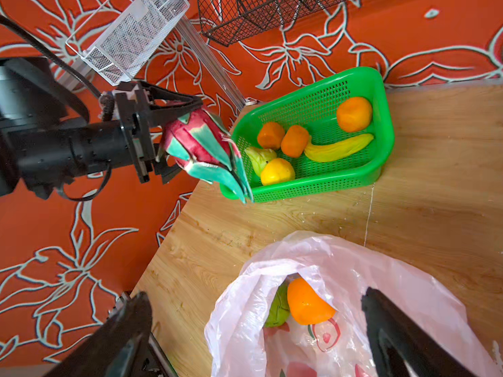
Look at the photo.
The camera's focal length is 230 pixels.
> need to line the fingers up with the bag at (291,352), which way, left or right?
right
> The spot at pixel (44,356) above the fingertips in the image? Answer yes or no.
no
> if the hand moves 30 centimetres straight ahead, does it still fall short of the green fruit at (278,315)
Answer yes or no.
no
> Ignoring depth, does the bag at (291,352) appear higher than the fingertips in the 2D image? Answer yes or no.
no
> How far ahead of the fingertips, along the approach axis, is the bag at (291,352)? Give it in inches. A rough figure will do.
5 inches
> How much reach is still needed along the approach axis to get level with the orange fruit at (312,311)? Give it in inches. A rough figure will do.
6 inches
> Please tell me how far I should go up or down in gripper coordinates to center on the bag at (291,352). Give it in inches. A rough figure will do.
down: 12 inches
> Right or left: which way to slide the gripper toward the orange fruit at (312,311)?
right
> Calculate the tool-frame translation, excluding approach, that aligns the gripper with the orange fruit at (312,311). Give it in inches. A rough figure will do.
right: 3 inches, down: 9 inches
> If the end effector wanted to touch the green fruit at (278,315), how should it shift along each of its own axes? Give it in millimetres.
right: 35 millimetres, down: 273 millimetres, forward: 168 millimetres
